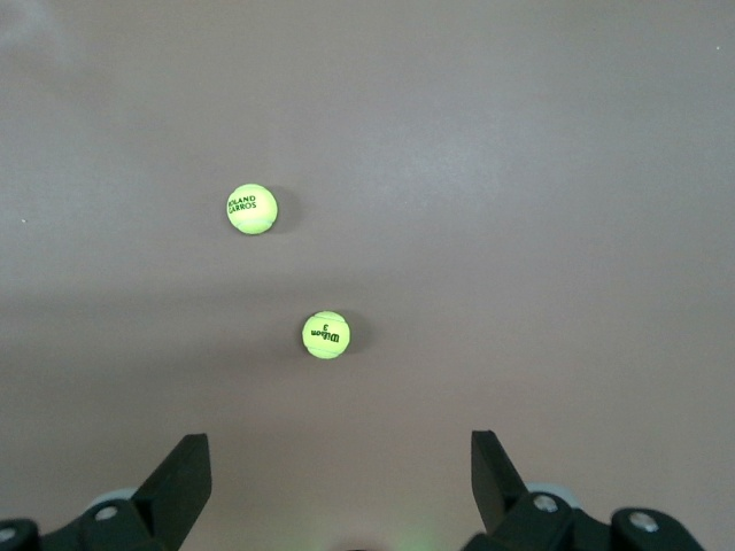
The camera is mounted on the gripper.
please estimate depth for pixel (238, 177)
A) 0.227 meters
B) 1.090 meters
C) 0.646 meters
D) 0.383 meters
C) 0.646 meters

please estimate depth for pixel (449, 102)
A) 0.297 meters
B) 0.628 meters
B) 0.628 meters

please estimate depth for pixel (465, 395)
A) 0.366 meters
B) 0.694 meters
B) 0.694 meters

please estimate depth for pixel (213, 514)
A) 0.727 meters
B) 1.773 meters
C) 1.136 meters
A) 0.727 meters

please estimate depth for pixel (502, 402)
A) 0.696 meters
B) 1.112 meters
A) 0.696 meters

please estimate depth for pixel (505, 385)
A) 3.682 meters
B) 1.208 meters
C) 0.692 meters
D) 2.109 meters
C) 0.692 meters

